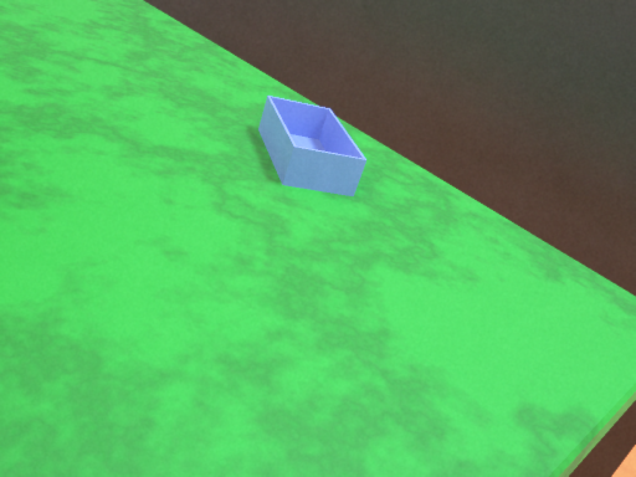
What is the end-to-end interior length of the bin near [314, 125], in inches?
2.8 in
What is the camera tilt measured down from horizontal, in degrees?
27 degrees
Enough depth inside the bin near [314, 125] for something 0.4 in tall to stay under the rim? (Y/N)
Y
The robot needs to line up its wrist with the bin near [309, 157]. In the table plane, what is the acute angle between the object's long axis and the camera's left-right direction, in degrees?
75 degrees
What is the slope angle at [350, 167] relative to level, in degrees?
90 degrees
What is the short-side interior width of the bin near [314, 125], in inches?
1.5 in
